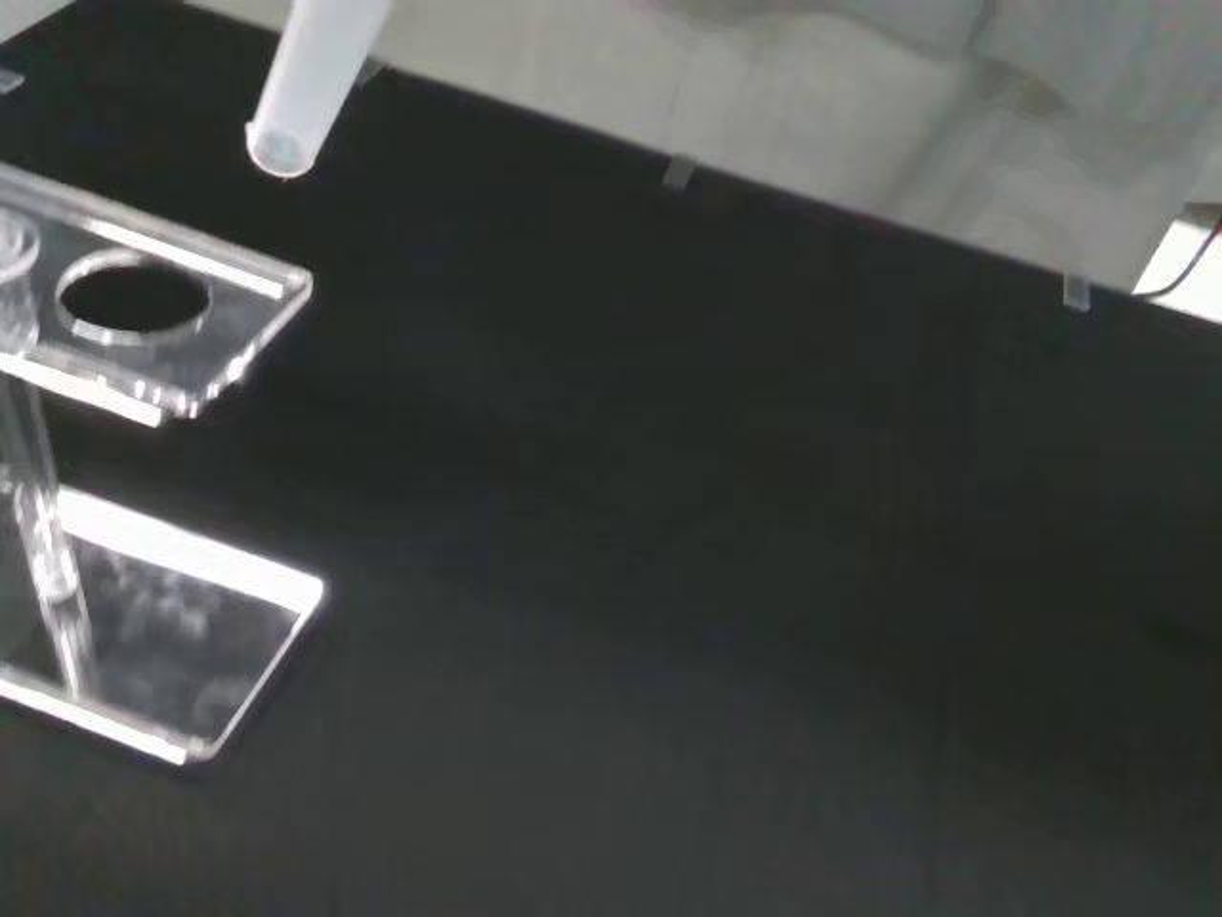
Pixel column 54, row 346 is 18.2 cm above the table.
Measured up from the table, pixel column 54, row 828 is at 0.0 cm.
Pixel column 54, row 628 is 1.6 cm above the table.
